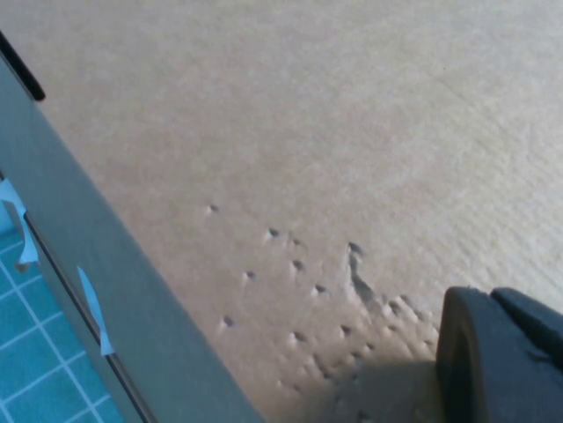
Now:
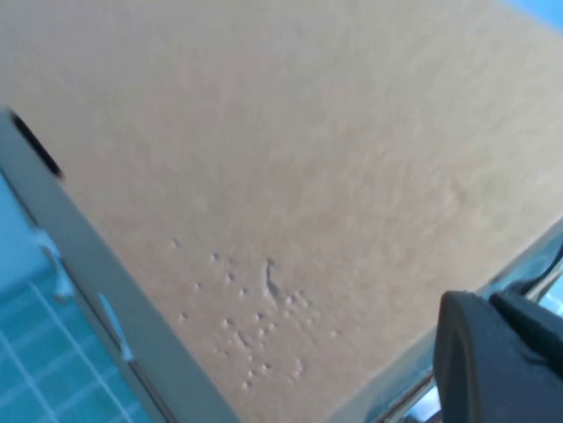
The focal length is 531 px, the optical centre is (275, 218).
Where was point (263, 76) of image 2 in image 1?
out of view
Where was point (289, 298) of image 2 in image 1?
[388, 306]
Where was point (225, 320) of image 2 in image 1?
[293, 334]
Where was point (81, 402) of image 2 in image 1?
[40, 391]
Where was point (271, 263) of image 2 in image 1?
[356, 250]
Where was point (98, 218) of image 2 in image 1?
[94, 159]
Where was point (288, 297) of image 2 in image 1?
[385, 304]
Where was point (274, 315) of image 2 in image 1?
[367, 332]
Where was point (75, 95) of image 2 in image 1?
out of view
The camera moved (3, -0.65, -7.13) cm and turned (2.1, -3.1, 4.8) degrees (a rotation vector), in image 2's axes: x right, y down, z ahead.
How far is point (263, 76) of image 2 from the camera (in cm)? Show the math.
In image 1: out of view, so can't triangulate
Depth by eye ≈ 26.3 cm
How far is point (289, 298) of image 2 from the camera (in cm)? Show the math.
In image 1: (388, 306)
Lens distortion: small
With the camera's turn undone = (388, 306) rotated by (-2.1, 3.1, -4.8) degrees = (427, 316)
Parallax in x = 427 − 289 = 138 px
Pixels from centre = 427 − 275 = 152 px
Depth = (focal length × move right − pixels from centre × move ahead) / parallax = (531 × 3 − 152 × (-7.13)) / 138 = (1593 − (-1083.76)) / 138 = 2676.76 / 138 = 19.4 cm
